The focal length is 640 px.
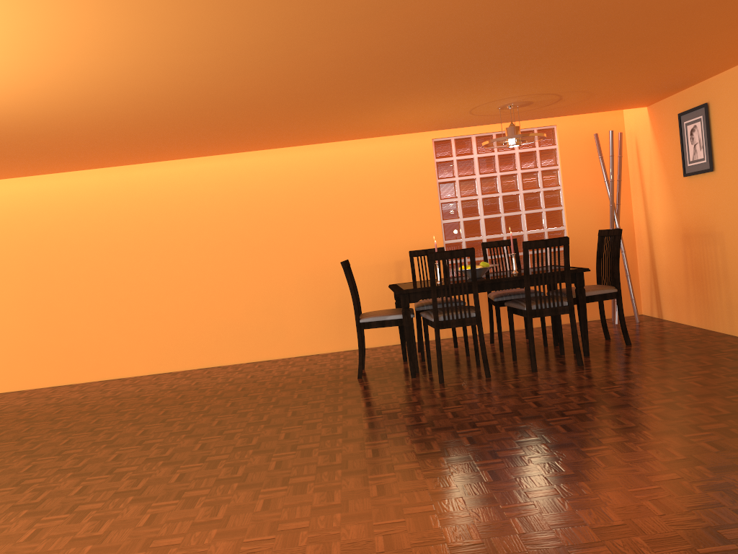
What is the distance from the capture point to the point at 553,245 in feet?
12.6

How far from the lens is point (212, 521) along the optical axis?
2236 mm

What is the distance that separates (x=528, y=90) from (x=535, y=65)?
621 mm

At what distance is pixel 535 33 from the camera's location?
2762mm

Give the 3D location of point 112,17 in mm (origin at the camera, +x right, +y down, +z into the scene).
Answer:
(-825, -832, 2052)

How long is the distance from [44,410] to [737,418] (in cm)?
423

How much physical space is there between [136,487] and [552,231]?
405 centimetres

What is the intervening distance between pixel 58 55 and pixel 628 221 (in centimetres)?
468

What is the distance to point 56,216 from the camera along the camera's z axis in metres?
5.37

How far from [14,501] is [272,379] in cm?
211

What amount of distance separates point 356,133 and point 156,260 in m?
2.06

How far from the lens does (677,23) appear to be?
2.86 meters

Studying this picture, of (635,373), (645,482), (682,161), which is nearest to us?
(645,482)

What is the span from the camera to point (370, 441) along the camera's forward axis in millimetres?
2928

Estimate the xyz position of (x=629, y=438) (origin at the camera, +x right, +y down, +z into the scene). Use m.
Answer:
(1.05, 0.65, 2.57)

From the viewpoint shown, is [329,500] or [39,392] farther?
[39,392]

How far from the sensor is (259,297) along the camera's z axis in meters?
5.46

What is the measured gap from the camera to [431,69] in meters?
3.16

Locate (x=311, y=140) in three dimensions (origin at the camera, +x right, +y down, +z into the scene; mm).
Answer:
(-431, -1026, 4803)

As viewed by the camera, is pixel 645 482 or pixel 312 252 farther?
pixel 312 252

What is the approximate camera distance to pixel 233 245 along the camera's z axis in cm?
543

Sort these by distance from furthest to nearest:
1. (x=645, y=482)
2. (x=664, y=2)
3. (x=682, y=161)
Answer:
(x=682, y=161) > (x=664, y=2) > (x=645, y=482)

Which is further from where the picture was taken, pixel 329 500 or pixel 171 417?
pixel 171 417
